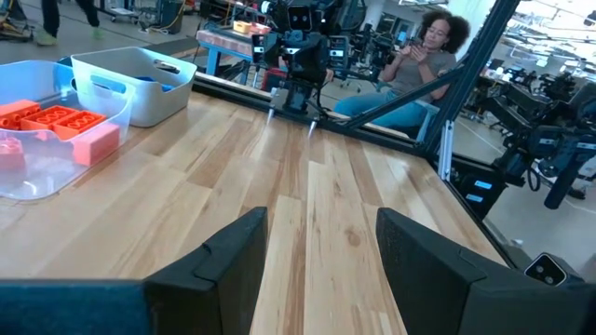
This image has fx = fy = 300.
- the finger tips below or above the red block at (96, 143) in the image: below
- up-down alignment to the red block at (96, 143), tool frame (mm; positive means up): -39
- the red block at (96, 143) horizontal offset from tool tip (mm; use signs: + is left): +261
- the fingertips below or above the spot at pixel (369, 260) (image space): above
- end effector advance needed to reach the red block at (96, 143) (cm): 25.9
